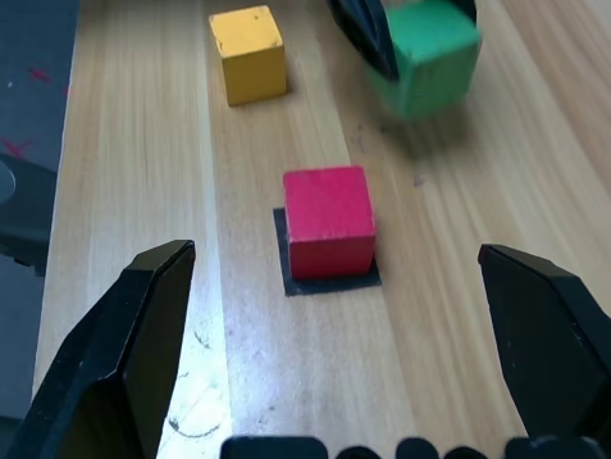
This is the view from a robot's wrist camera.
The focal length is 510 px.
distance to the spot at pixel (72, 213) minus distance to the spot at pixel (515, 317): 0.170 m
dist the spot at pixel (158, 318) to the spot at pixel (277, 451): 0.045 m
the spot at pixel (515, 317) ↔ the spot at pixel (227, 135) distance: 0.236 m
